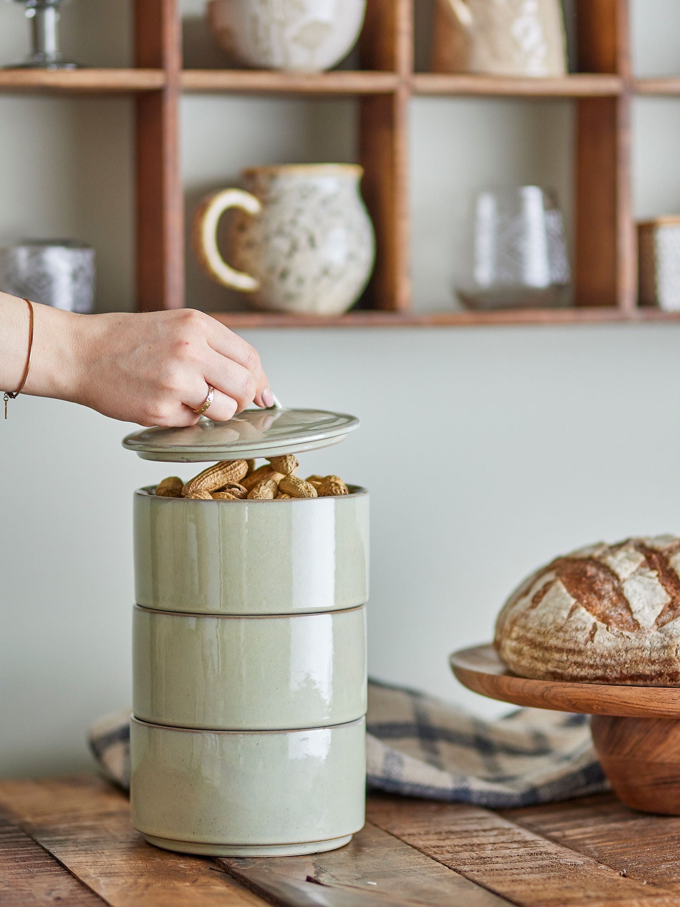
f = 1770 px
[request] How wide does the stacked green stoneware jar measure?
(A) 12.0 centimetres (B) 22.8 centimetres
[reply] A
[request] Of the checkered tea towel and the stacked green stoneware jar, which one is farther from the camera?
(A) the checkered tea towel (B) the stacked green stoneware jar
[reply] A
[request] If you measured the stacked green stoneware jar with a tape, what would you get along its longest side?
(A) 23.3 centimetres (B) 5.1 centimetres (C) 11.0 centimetres
[reply] A
[request] Estimate the actual length of the green ceramic lid.
(A) 12.2 centimetres (B) 22.4 centimetres
[reply] A
[request] Find the distance between the green ceramic lid and the camera.
(A) 369.6 centimetres (B) 45.3 centimetres (C) 183.5 centimetres (D) 91.2 centimetres
[reply] D
